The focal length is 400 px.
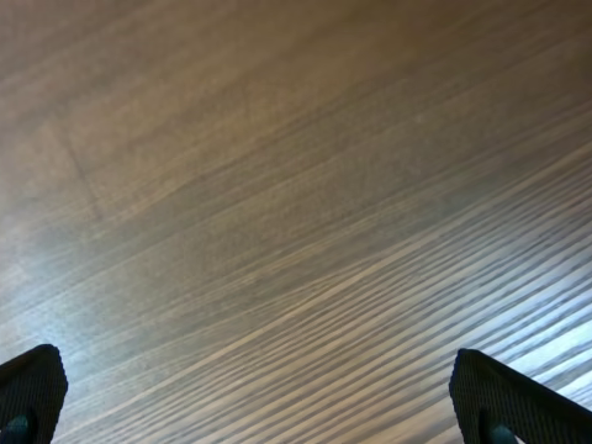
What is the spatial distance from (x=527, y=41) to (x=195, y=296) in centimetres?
30.9

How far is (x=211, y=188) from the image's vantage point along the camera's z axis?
0.296 metres

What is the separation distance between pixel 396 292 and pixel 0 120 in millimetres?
331

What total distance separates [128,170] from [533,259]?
304mm

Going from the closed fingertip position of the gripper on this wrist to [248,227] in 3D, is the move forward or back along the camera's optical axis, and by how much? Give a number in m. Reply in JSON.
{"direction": "forward", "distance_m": 0.201}

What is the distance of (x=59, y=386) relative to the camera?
89 millimetres

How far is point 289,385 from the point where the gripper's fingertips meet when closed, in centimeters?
21.5

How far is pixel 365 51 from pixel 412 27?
0.128 ft

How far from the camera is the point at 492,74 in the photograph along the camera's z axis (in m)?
0.307

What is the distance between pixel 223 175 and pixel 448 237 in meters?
0.170

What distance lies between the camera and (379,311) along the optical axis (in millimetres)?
296

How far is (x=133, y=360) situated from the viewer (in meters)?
0.288

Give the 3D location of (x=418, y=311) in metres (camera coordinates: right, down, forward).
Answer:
(0.088, 0.065, 0.297)

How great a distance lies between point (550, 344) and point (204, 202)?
269mm

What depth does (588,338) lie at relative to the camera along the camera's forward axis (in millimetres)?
301

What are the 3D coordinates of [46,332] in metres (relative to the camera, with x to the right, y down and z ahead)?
(-0.190, 0.084, 0.286)

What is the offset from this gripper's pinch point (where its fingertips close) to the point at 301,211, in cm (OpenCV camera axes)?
(1.3, -4.2, 20.3)

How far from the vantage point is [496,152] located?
11.98 inches

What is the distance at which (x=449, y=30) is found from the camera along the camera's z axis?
307 millimetres

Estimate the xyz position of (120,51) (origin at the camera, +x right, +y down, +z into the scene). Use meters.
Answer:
(-0.137, -0.133, 0.298)

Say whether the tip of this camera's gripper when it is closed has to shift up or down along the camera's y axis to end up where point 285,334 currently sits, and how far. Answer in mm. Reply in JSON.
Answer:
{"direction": "down", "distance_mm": 48}

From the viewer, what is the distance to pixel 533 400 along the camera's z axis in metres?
0.072
